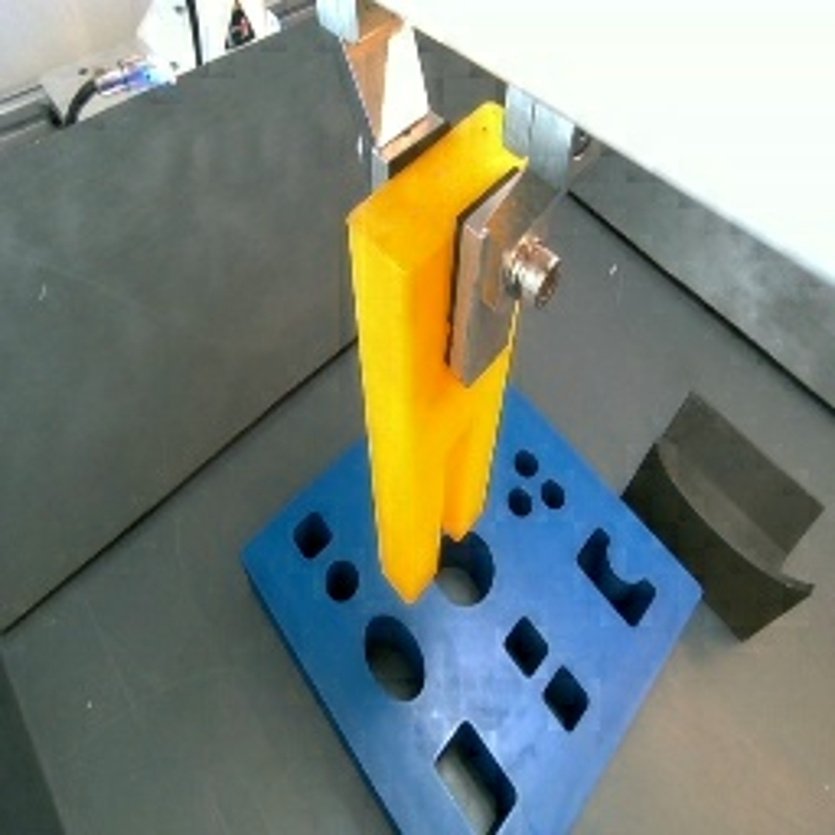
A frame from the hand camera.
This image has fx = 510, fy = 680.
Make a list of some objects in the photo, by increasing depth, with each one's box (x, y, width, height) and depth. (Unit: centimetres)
blue board with holes: [245, 391, 456, 444], 31.2 cm
black curved block: [623, 395, 199, 244], 43.5 cm

